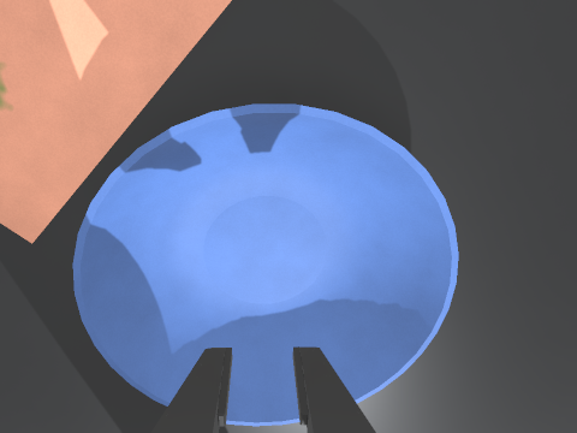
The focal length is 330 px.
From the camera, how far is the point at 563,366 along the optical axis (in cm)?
26.0

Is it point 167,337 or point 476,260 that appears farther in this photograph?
point 476,260

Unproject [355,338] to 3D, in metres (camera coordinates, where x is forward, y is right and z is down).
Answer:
(0.193, 0.038, 0.070)

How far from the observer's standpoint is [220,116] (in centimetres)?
11.3

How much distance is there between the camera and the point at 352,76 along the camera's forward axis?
6.22 inches

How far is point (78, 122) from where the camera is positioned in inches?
5.89

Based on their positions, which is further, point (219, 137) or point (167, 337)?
point (167, 337)

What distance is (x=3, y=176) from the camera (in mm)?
155

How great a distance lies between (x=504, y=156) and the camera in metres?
0.185

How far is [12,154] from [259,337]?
16.4cm

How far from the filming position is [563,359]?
0.256 metres

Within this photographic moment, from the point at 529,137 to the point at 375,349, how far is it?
0.454 feet

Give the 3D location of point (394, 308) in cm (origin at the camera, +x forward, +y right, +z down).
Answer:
(18.2, 5.6, 5.0)

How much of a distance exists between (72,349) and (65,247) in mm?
76

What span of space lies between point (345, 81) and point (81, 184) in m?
0.141

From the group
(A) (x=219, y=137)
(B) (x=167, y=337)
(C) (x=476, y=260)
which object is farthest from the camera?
(C) (x=476, y=260)

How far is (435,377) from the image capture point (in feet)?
0.819
